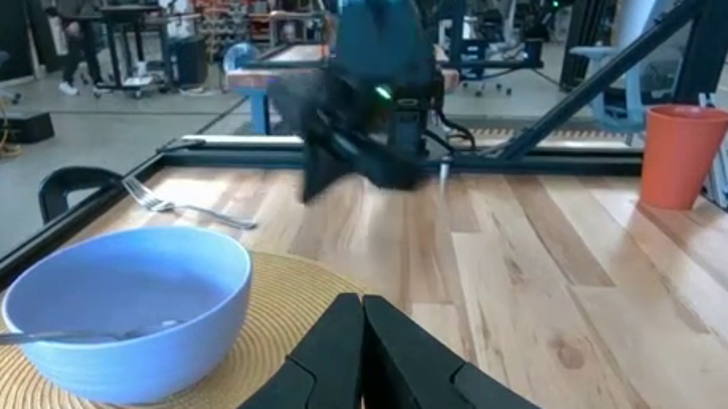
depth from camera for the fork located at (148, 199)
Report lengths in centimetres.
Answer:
71.5
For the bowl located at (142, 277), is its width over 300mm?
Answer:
no
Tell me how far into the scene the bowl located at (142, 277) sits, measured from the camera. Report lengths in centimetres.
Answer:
41.4
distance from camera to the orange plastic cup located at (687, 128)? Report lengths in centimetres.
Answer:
59.4
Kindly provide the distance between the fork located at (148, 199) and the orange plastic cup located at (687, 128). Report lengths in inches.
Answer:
26.8
